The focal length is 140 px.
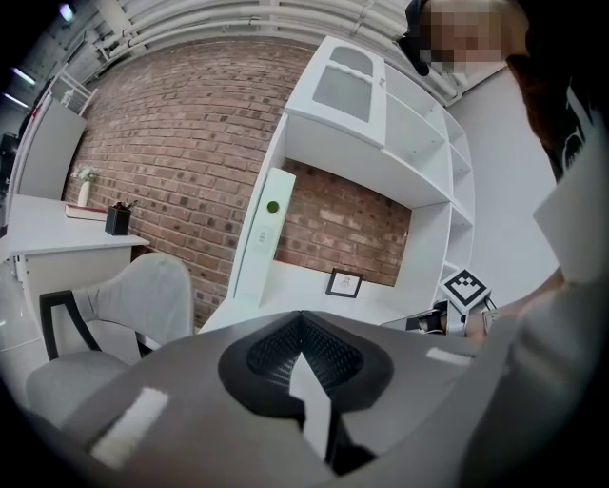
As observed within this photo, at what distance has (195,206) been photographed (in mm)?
558

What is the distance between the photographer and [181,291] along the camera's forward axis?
28.4 cm

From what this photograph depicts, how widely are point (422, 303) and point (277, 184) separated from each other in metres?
0.688

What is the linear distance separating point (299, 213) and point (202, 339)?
606 mm

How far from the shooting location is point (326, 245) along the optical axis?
664 millimetres

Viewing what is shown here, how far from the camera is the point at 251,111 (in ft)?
1.881

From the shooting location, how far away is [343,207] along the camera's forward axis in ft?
2.200

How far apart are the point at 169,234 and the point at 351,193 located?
2.985 ft

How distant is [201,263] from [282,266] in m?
0.382

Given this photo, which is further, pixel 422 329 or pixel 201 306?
pixel 201 306

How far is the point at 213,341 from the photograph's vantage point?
5.9 cm

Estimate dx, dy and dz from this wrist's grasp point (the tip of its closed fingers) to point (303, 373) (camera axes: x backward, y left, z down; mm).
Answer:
(-54, 6, 138)

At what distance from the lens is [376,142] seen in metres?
0.336

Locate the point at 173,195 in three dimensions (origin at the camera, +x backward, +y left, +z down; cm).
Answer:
(-53.5, 61.1, -21.5)

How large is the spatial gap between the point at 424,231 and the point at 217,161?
1.015m

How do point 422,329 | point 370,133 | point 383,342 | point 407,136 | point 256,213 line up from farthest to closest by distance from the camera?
point 407,136
point 370,133
point 256,213
point 422,329
point 383,342

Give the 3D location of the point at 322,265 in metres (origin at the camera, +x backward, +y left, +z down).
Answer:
(-0.665, -0.096, 0.116)

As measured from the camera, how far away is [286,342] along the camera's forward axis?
0.280 ft

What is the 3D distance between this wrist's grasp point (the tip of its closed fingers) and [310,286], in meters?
0.478

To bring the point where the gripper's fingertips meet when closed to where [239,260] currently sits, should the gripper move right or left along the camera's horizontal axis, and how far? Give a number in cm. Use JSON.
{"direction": "left", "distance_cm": 14.4}

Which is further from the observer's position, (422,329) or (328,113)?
(328,113)

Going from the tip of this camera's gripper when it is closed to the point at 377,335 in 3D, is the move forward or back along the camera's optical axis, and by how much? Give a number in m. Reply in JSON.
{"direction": "back", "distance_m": 0.044}

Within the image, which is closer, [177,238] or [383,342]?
[383,342]

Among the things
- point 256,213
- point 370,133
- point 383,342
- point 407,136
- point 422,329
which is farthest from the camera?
point 407,136

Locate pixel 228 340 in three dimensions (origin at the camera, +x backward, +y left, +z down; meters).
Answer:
(-0.062, 0.038, 0.052)

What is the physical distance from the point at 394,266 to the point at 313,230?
52.8 cm

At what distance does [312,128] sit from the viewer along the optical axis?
35.2 cm
